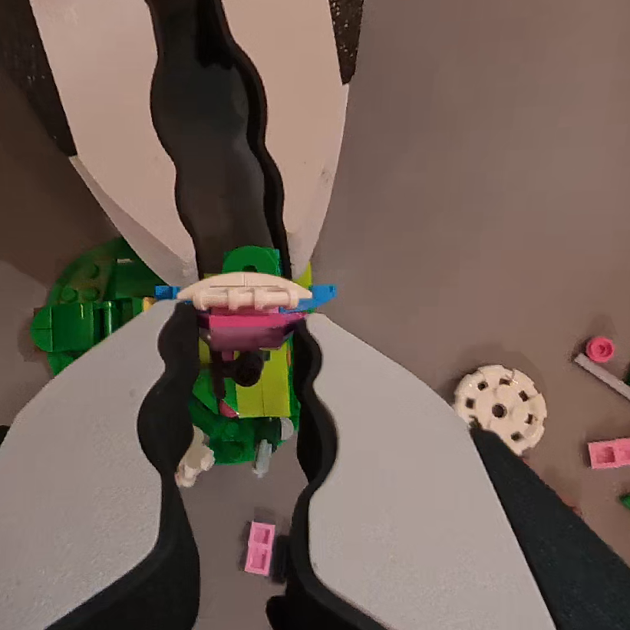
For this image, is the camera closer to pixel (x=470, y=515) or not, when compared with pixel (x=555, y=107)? Yes
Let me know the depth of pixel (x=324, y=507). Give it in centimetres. 7.9 centimetres
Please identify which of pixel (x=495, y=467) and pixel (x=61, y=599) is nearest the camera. Pixel (x=61, y=599)
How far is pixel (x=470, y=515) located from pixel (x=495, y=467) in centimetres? 1.1 centimetres
